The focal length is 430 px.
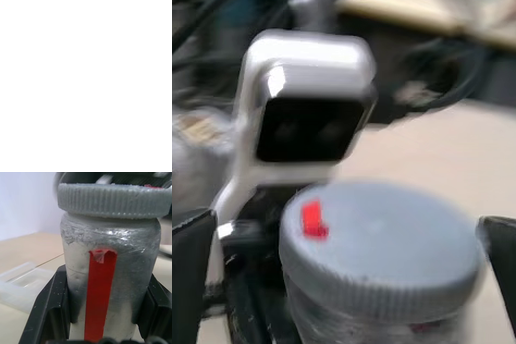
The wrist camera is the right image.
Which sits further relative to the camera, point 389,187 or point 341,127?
point 341,127

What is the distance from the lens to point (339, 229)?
0.102m

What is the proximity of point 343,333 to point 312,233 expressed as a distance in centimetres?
2.3

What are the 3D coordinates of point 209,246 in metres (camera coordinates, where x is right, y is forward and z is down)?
(-0.030, 0.093, 0.017)

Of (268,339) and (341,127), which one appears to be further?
(341,127)

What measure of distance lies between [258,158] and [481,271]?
0.096 m

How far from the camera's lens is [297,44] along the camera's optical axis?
155mm

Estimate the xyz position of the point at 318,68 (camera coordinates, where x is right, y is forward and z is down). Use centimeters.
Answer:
(-0.9, 15.1, -3.6)

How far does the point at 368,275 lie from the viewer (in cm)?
8.9

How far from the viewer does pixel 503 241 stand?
94 millimetres

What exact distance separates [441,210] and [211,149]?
16.5 cm

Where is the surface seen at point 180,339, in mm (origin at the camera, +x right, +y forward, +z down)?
(-28, 71, 29)

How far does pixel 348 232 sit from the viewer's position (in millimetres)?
101

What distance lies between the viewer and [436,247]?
99 mm

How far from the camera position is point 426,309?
90 mm

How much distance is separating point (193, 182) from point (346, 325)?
0.179 m

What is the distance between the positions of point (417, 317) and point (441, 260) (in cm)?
1.4

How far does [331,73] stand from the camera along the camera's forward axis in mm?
151

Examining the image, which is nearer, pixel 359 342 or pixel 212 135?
pixel 359 342

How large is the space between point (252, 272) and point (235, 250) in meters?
0.011

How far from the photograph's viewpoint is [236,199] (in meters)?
0.175

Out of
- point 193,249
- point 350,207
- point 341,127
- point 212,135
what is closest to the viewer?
point 193,249

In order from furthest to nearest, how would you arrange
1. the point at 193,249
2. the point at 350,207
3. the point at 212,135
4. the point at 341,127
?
the point at 212,135
the point at 341,127
the point at 350,207
the point at 193,249
